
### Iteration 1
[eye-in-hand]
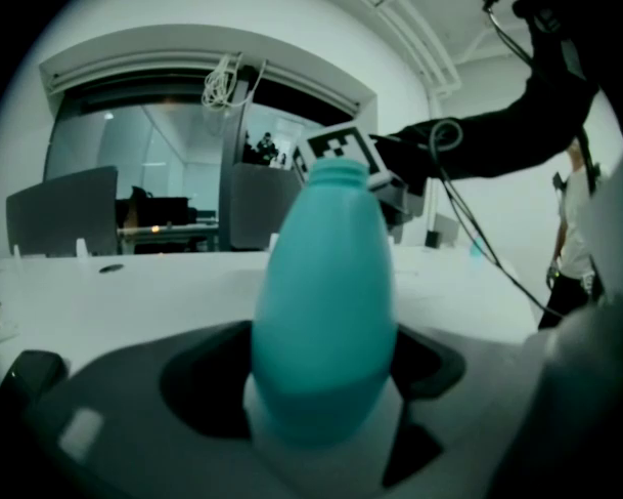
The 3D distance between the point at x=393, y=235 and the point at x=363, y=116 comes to 86.3 cm.

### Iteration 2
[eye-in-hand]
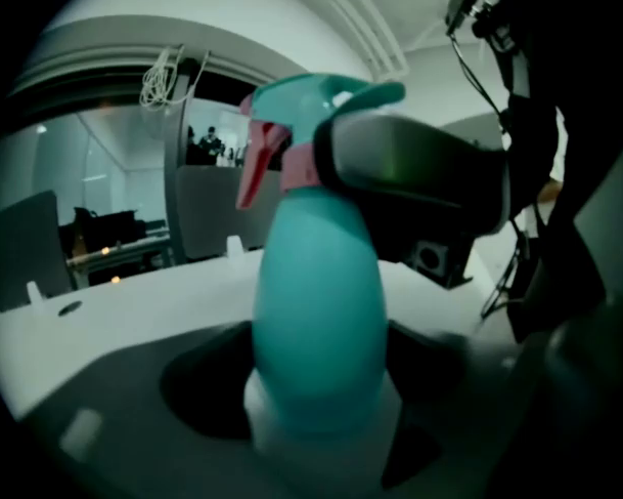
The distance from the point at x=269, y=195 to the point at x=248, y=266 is 24.2 cm.
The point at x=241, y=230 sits 43.1 cm from the camera.
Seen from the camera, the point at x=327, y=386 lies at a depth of 5.9 cm.
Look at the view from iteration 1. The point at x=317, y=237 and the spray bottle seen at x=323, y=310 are 2.8 cm apart.
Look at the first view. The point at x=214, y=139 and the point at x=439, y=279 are 487.0 cm apart.
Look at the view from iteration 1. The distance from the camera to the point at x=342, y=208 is 6.1 cm.
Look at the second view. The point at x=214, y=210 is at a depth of 36.6 cm.
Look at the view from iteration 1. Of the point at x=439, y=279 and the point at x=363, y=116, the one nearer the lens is the point at x=439, y=279.
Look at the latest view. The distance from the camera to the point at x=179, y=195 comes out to 29.9 cm.
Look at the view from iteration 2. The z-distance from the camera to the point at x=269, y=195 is 46.1 cm.
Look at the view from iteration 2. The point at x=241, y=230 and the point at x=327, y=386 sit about 44.5 cm from each other.
